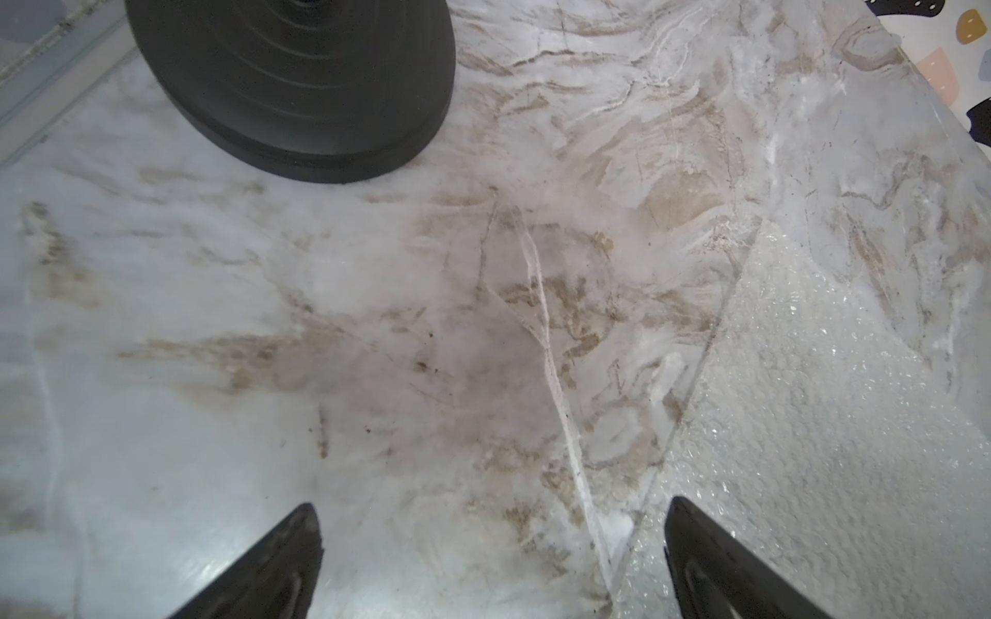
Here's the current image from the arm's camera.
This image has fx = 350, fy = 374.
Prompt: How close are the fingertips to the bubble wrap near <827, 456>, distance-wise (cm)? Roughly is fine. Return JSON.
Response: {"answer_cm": 23}

